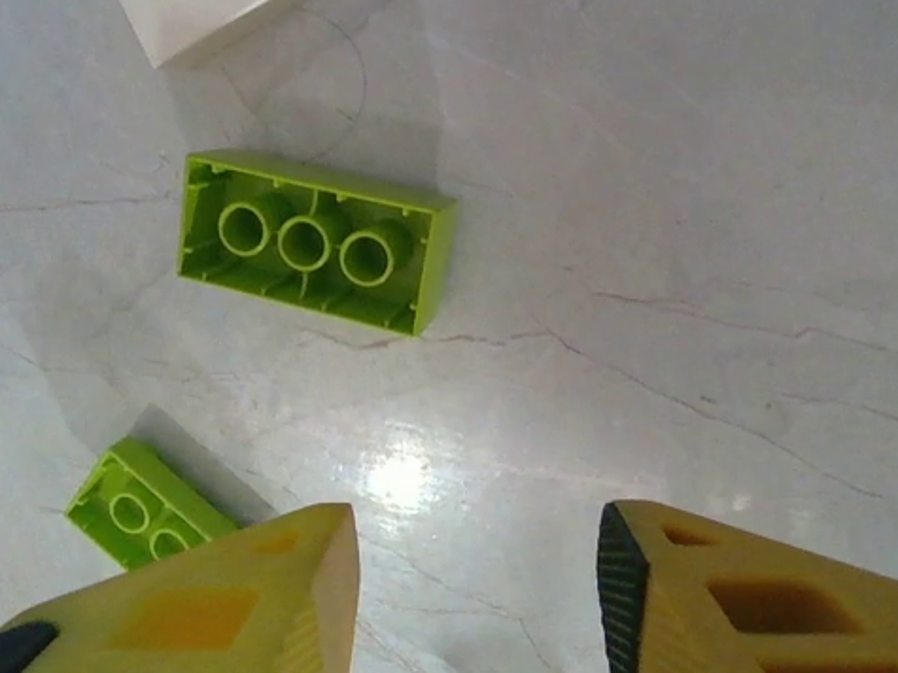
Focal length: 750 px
What forward advance puts the fingertips level with the lime green lego near (x=142, y=515)? Answer in a sentence. The axial distance from the jaws to the lime green lego near (x=142, y=515) is 0.101m.
Need the left-right offset of the lime green lego near (x=142, y=515) wrt the fingertips. Answer in a sentence. The left/right displacement of the lime green lego near (x=142, y=515) relative to the tool tip is 0.102m to the left.
